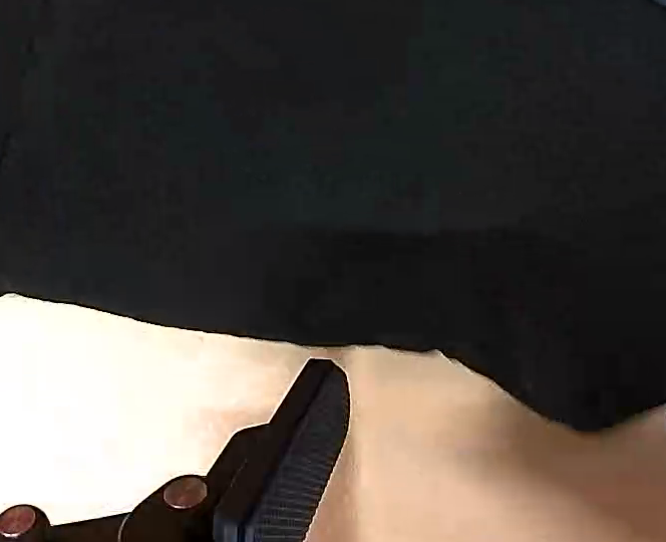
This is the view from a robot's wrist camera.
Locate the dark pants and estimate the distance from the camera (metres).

(344, 126), 0.170 m

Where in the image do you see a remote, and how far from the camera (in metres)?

I don't see a remote.

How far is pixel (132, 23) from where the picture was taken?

0.194 m.

